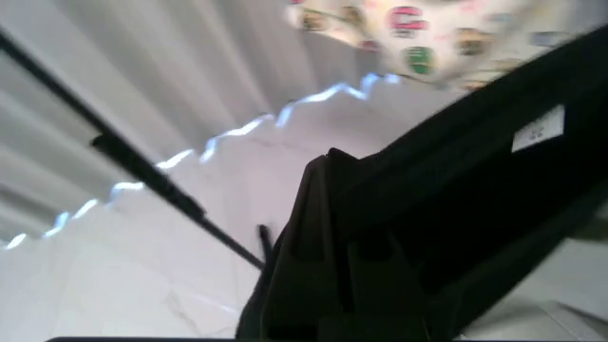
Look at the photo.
(1) How far apart are the spot at (x=243, y=169) and the spot at (x=290, y=57) in real space, point to point? [m]
Solution: 0.5m
(2) Is the spot at (x=332, y=67) or is the spot at (x=180, y=251) the farther one from the camera?
Solution: the spot at (x=332, y=67)
(3) Is the spot at (x=290, y=57) less than 2m from the camera?
Solution: yes
(4) dist the spot at (x=332, y=67) to the spot at (x=180, y=251)? [m]
Solution: 1.0m
(5) From where this photo was taken, how far away is the spot at (x=258, y=18)? [m]
Solution: 1.1m
(6) Please tell me the depth of the spot at (x=28, y=138) as seen from the camera. [m]
Solution: 1.2m
(7) Checking: how far is the spot at (x=243, y=169) from my camera right now? [m]
Solution: 1.3m
